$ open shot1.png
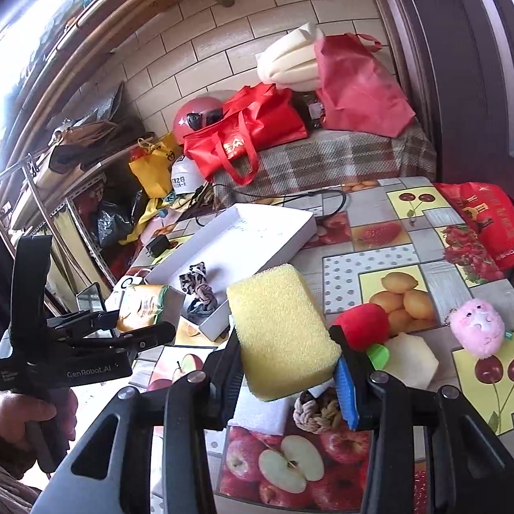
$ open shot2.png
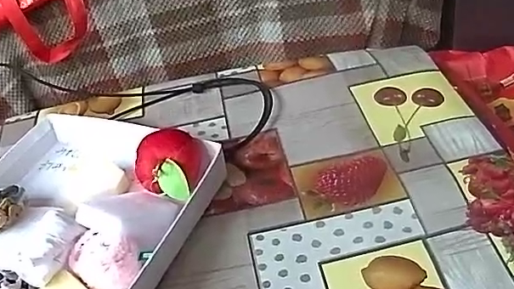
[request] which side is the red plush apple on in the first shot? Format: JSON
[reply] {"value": "right"}
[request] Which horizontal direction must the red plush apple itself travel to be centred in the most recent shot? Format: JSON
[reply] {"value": "right"}
